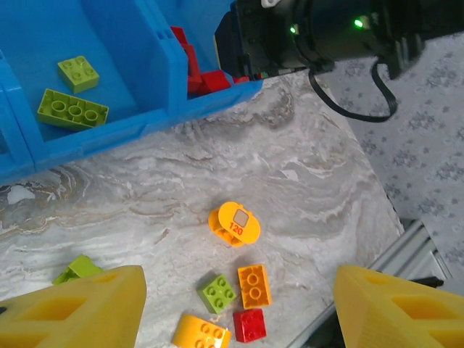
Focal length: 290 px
required TCP move to reach the lime green brick at x=63, y=110 (centimetres; count right and up and forward as positive)	[-18.8, 0.3, 23.0]
end effector to the blue bin at x=126, y=39 axial (centimetres)	29.3
the blue bin at x=126, y=39 sideways correction (centimetres; positive means right)	-13.1
